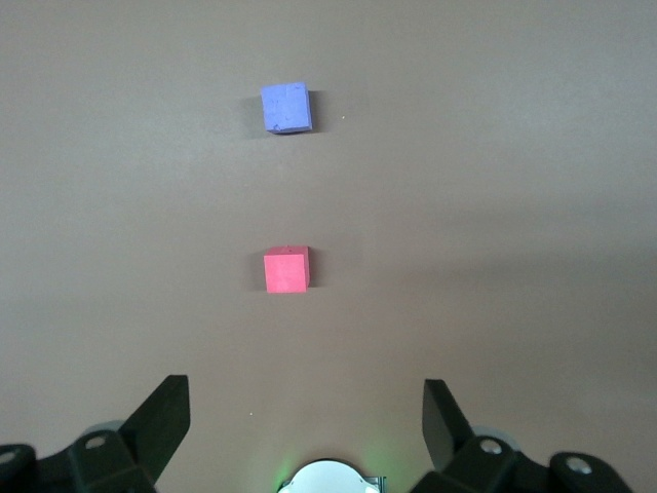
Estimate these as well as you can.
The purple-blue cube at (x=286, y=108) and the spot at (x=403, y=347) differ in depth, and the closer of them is the purple-blue cube at (x=286, y=108).
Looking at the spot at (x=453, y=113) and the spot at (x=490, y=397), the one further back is the spot at (x=490, y=397).
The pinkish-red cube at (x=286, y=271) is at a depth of 0.598 metres.
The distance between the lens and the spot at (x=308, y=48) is 0.585 metres.
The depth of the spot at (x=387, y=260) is 0.647 metres.
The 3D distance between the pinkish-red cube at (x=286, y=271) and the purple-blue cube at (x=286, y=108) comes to 0.233 metres.
